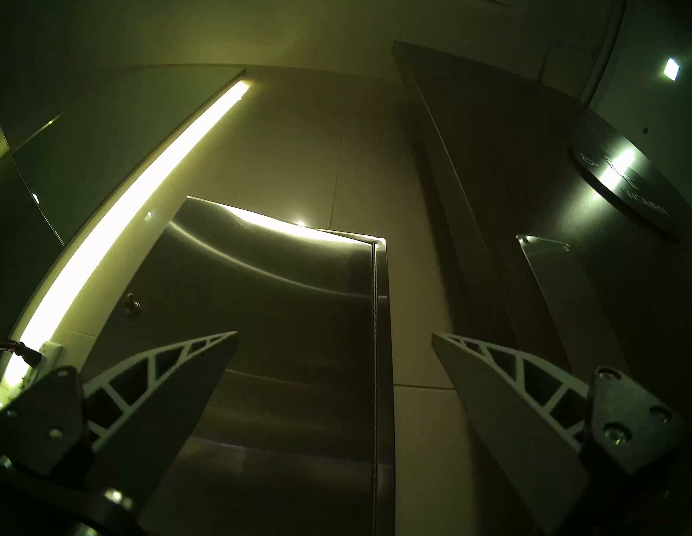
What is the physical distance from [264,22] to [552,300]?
167.0cm

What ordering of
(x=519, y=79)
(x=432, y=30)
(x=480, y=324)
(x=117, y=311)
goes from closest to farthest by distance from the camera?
(x=480, y=324) < (x=117, y=311) < (x=519, y=79) < (x=432, y=30)

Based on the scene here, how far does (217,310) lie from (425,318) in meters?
0.343

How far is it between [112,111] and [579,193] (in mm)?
1315

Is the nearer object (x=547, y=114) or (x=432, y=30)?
(x=547, y=114)

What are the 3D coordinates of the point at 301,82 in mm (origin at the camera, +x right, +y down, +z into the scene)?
(-203, -860, 1236)

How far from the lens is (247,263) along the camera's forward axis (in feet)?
1.590

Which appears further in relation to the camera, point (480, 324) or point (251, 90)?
point (251, 90)

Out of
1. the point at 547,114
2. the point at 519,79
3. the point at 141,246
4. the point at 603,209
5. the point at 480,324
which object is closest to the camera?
the point at 480,324

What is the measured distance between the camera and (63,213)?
47.9 cm

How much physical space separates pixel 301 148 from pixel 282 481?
2.634 feet

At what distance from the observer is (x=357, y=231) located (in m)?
0.623

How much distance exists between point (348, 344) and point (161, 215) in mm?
490

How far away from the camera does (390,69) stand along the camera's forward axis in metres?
1.370

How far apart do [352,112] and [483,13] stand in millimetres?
874

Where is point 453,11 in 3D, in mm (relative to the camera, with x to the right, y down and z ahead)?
(516, -1203, 1129)

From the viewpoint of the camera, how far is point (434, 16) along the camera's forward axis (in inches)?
45.51

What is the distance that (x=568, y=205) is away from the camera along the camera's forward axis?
36.1cm

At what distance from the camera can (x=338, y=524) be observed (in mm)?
292

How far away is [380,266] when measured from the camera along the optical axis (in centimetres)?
56.0

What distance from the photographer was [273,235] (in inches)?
21.63

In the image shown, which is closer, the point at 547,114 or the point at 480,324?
the point at 480,324

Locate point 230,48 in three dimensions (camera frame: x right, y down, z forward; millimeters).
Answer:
(-593, -1138, 1294)
